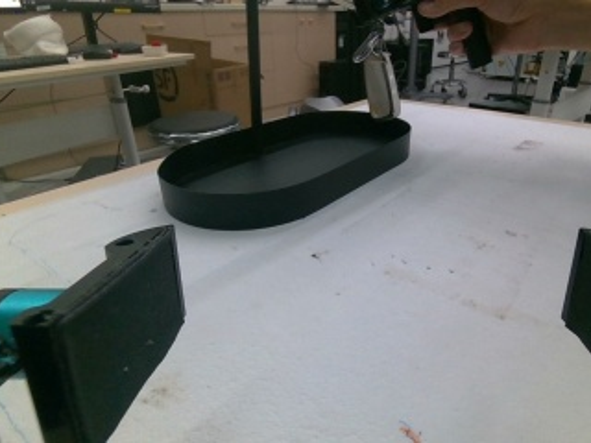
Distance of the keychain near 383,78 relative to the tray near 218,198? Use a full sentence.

As the crow flies, the tray near 218,198 to the keychain near 383,78 is 0.217 metres.

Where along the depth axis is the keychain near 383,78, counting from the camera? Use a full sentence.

The depth of the keychain near 383,78 is 0.398 metres.

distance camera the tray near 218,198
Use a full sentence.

From the viewpoint of this photo, the tray near 218,198 is 0.300 metres away.

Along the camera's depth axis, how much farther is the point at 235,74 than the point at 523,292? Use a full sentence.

The difference in camera distance, the point at 235,74 minus the point at 523,292, is 1.941 metres.

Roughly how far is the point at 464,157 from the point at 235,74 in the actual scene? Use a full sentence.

The straight-line distance between the point at 464,157 and the point at 235,74 is 1.935 metres.

